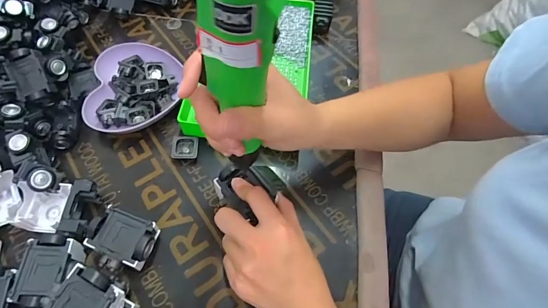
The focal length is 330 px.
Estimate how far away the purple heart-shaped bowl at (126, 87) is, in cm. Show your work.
Edge pixels: (83, 101), (178, 100)
Real size ≈ 12.5 cm
Size in the image = sqrt((178 - 83)^2 + (101 - 100)^2) = 95 px
Depth = focal length * real size / size in the image = 330 * 12.5 / 95 = 43.4 cm
